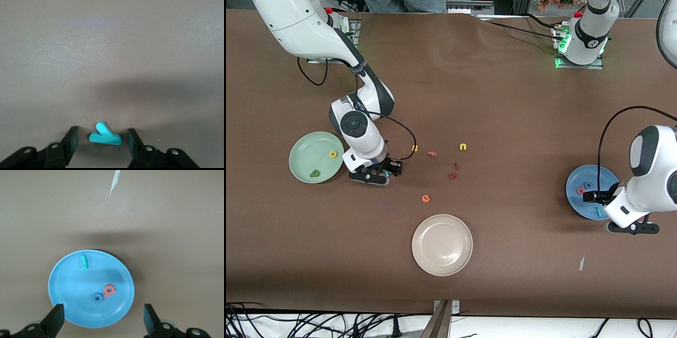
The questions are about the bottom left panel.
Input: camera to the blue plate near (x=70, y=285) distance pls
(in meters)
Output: ~0.329m
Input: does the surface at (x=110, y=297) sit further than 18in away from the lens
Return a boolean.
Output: false
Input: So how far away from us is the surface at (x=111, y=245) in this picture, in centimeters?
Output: ~30.8cm
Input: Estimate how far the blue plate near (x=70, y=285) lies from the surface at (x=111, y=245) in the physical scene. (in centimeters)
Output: ~14.0cm
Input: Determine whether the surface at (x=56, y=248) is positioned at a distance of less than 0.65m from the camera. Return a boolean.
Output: true
